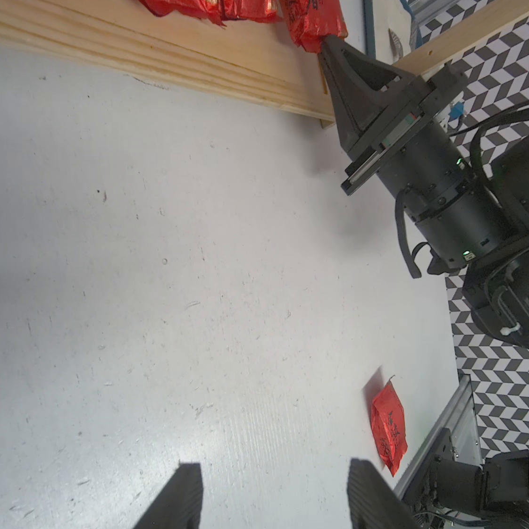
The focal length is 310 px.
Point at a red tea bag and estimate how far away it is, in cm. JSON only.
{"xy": [389, 431], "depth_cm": 37.2}
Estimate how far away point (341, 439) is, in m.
0.330
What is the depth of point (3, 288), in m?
0.146
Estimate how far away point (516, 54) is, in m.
0.581
